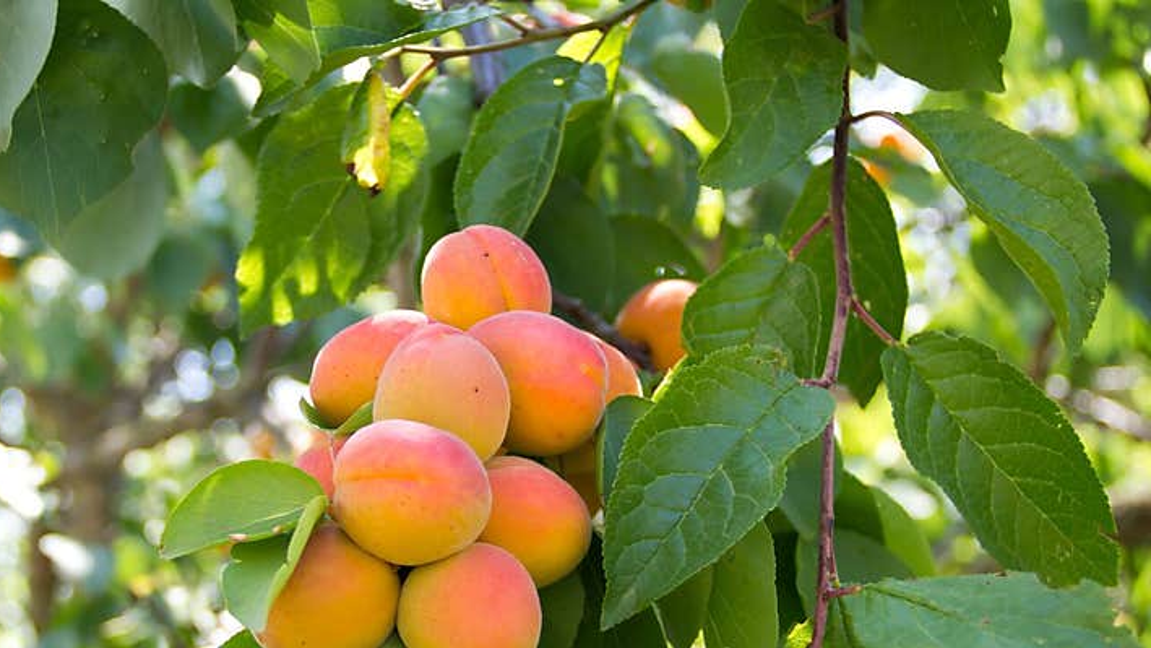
Operator: Camera-to-green leaf located at x=702, y=470 range (cm)?
Robot: 61.4 cm
Operator: Can you tell how far the red blushed apricot located at x=409, y=492 is from the camera (cm)?
Robot: 59.0 cm
Operator: Tell me the distance between the cluster of apricot located at x=452, y=470 and the green leaf located at x=702, y=470. Report lengths in cm.
Robot: 7.3 cm
Operator: Is it more than 100 cm from the camera to the cluster of apricot located at x=452, y=470?
Robot: no
Operator: Along the viewing direction, how far away is pixel x=791, y=47 (cm)?
Robot: 70.0 cm
